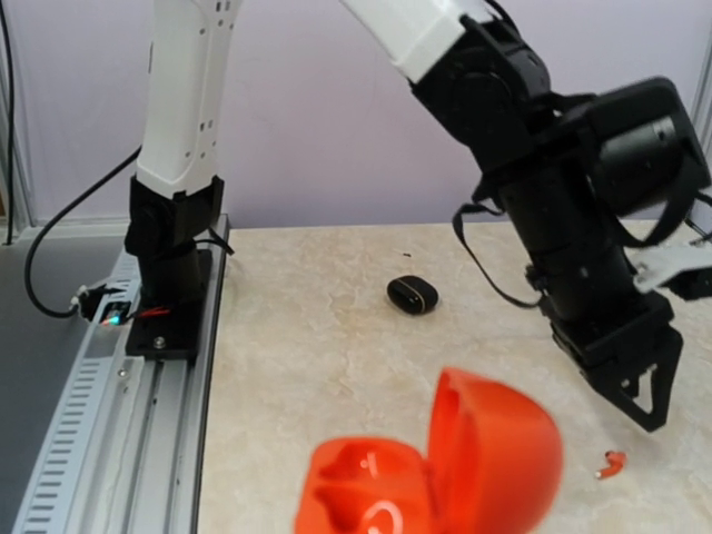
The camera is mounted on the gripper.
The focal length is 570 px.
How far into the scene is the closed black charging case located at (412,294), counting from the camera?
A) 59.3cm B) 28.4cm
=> A
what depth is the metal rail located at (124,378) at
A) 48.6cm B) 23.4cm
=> A
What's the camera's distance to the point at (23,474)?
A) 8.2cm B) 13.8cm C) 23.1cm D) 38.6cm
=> D
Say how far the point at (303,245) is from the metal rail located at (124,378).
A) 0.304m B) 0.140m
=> A
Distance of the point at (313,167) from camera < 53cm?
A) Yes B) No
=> B
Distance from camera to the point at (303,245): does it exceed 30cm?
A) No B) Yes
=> B
